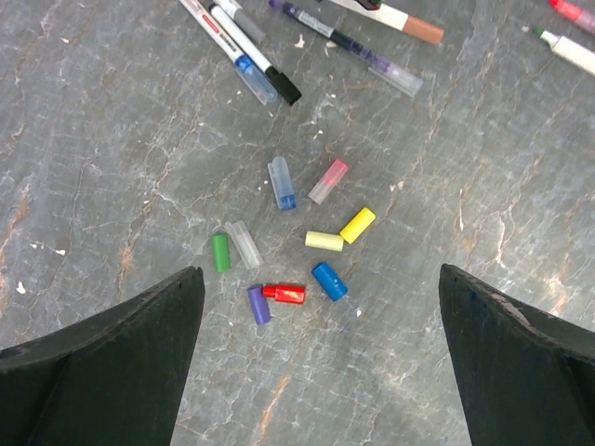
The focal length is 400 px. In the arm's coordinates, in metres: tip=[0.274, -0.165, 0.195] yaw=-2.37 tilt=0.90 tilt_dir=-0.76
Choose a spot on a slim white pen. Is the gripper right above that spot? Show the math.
Slim white pen: at (566, 48)
Spot straight below the gripper: (334, 251)
Gap right in the image: about 0.186 m
Gap up in the image: about 0.160 m
Image right, in the arm's axes = (cos(yaw), sin(yaw)) = (cos(-2.37), sin(-2.37)) = (-0.717, -0.697)
Image up, in the arm's axes = (-sin(yaw), cos(yaw)) = (0.697, -0.717)
Move = gap right * image right + gap up * image up = 0.186 * (-0.717, -0.697) + 0.160 * (0.697, -0.717) = (-0.022, -0.244) m
Target = tip + move = (0.274, -0.165) + (-0.022, -0.244) = (0.252, -0.409) m
Length of the move = sqrt((-0.022)^2 + (-0.244)^2) = 0.245 m
Lined up (within 0.02 m)? 0.245 >= 0.02, so no
